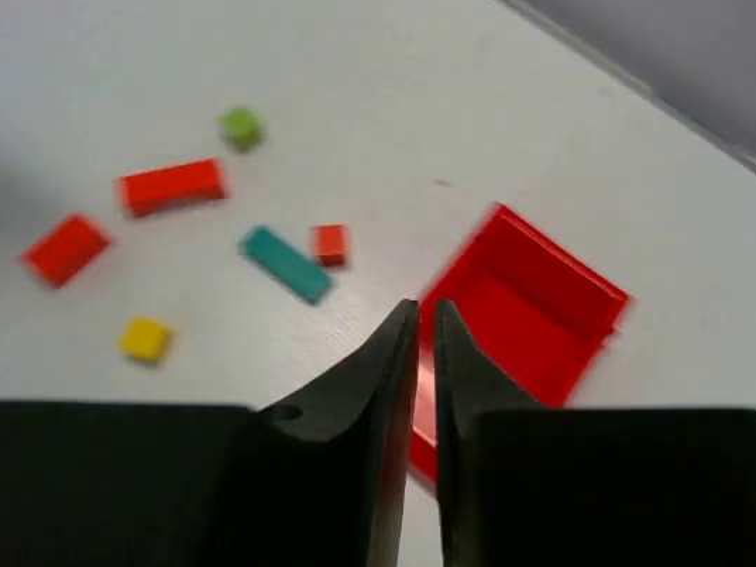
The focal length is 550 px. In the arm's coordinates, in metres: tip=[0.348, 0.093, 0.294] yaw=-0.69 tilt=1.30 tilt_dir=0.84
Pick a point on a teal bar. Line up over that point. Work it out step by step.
Teal bar: pixel (263, 247)
Where the gripper would land: (388, 427)
Gap right in the picture ≈ -0.105 m
Gap up in the picture ≈ 0.131 m
Picture right, in the arm's axes = (cos(yaw), sin(yaw)) = (cos(-0.69), sin(-0.69)) = (0.771, -0.637)
Picture up, in the arm's axes = (-sin(yaw), cos(yaw)) = (0.637, 0.771)
Move = gap right × picture right + gap up × picture up = -0.105 × (0.771, -0.637) + 0.131 × (0.637, 0.771) = (0.002, 0.168) m
Goal = tip + move = (0.348, 0.093) + (0.002, 0.168) = (0.350, 0.261) m
Length of the move = √(0.002² + 0.168²) = 0.168 m
Lined up to begin with (within 0.02 m)? 0.168 ≥ 0.02, so no
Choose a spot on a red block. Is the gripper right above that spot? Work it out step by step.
Red block: pixel (75, 243)
Where the gripper would land: (388, 427)
Gap right in the picture ≈ -0.236 m
Gap up in the picture ≈ 0.120 m
Picture right, in the arm's axes = (cos(yaw), sin(yaw)) = (cos(-0.69), sin(-0.69)) = (0.771, -0.637)
Picture up, in the arm's axes = (-sin(yaw), cos(yaw)) = (0.637, 0.771)
Move = gap right × picture right + gap up × picture up = -0.236 × (0.771, -0.637) + 0.120 × (0.637, 0.771) = (-0.106, 0.243) m
Goal = tip + move = (0.348, 0.093) + (-0.106, 0.243) = (0.242, 0.336) m
Length of the move = √((-0.106)² + 0.243²) = 0.265 m
Lined up (within 0.02 m)? 0.265 ≥ 0.02, so no
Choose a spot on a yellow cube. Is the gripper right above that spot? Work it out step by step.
Yellow cube: pixel (144, 342)
Where the gripper would land: (388, 427)
Gap right in the picture ≈ -0.173 m
Gap up in the picture ≈ 0.049 m
Picture right, in the arm's axes = (cos(yaw), sin(yaw)) = (cos(-0.69), sin(-0.69)) = (0.771, -0.637)
Picture up, in the arm's axes = (-sin(yaw), cos(yaw)) = (0.637, 0.771)
Move = gap right × picture right + gap up × picture up = -0.173 × (0.771, -0.637) + 0.049 × (0.637, 0.771) = (-0.102, 0.148) m
Goal = tip + move = (0.348, 0.093) + (-0.102, 0.148) = (0.246, 0.241) m
Length of the move = √((-0.102)² + 0.148²) = 0.180 m
Lined up (within 0.02 m)? 0.180 ≥ 0.02, so no
